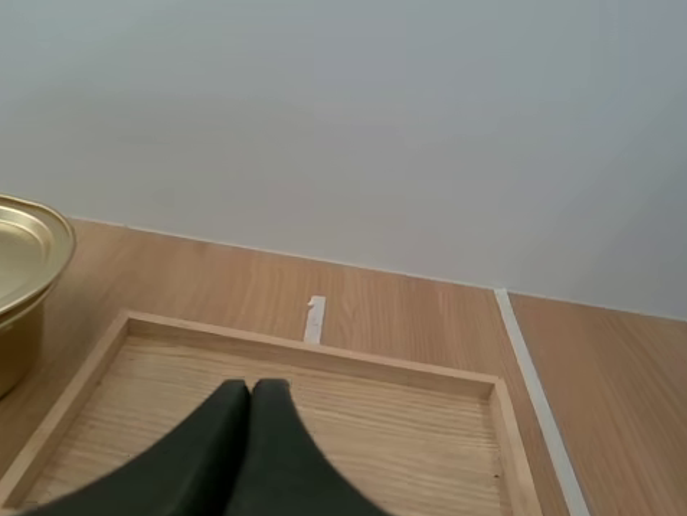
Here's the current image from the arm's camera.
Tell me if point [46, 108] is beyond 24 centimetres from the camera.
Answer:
Yep.
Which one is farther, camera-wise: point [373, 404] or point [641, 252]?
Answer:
Point [641, 252].
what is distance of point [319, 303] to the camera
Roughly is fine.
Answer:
46 centimetres.
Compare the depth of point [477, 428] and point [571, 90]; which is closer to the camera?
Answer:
Point [477, 428].
